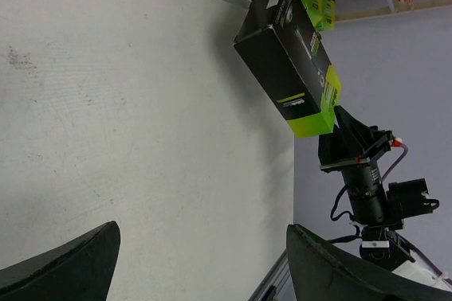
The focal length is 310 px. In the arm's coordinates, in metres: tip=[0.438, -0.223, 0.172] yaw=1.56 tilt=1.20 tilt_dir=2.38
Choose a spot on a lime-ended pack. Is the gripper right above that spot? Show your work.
Lime-ended pack: pixel (278, 44)
Where the gripper would land: (25, 199)
Gap right in the image ~ 0.232 m
Gap up in the image ~ 0.155 m
Image right, in the arm's axes = (cos(yaw), sin(yaw)) = (cos(1.56), sin(1.56)) = (0.011, 1.000)
Image up, in the arm's axes = (-sin(yaw), cos(yaw)) = (-1.000, 0.011)
Move = gap right * image right + gap up * image up = 0.232 * (0.011, 1.000) + 0.155 * (-1.000, 0.011) = (-0.152, 0.234) m
New position = tip + move = (0.438, -0.223) + (-0.152, 0.234) = (0.286, 0.011) m
Length of the move = sqrt((-0.152)**2 + 0.234**2) = 0.279 m
Lined up (within 0.02 m)? 0.279 >= 0.02, so no
